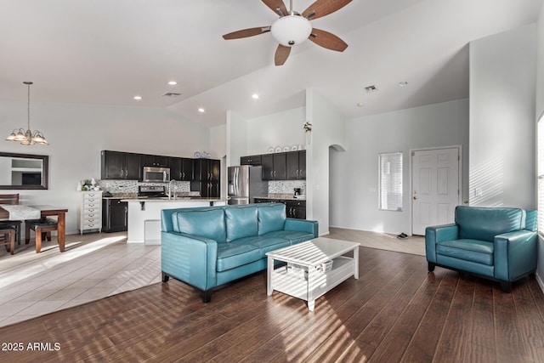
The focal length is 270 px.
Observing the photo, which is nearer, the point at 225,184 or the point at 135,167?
the point at 135,167

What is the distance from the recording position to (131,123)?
738 cm

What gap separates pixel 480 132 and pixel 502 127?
256mm

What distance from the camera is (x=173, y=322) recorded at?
2.24 m

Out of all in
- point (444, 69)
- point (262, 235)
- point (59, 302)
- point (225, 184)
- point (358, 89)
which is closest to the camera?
point (59, 302)

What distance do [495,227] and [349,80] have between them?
357 centimetres

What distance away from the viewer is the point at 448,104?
5.64 m

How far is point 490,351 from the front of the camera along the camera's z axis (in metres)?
1.88

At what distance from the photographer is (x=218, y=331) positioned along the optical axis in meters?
2.09

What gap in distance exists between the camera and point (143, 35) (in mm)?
3729

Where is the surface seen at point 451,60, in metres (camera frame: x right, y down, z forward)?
(3.02, -2.03, 4.46)

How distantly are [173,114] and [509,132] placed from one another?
7.94 m

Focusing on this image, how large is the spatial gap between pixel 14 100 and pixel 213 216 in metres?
5.86

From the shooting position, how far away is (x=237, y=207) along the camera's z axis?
3707 mm

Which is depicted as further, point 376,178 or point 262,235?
point 376,178

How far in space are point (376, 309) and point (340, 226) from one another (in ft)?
15.9

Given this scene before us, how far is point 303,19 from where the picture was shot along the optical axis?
2.61 meters

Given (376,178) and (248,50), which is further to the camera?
(376,178)

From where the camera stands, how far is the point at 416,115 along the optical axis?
20.0 feet

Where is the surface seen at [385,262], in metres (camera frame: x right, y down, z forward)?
(1.73, 1.23, 4.05)

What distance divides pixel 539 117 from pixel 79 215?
28.3 feet

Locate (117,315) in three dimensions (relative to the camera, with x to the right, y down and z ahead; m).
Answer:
(-1.37, 1.19, 2.36)

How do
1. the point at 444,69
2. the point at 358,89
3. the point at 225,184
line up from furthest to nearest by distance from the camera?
the point at 225,184, the point at 358,89, the point at 444,69
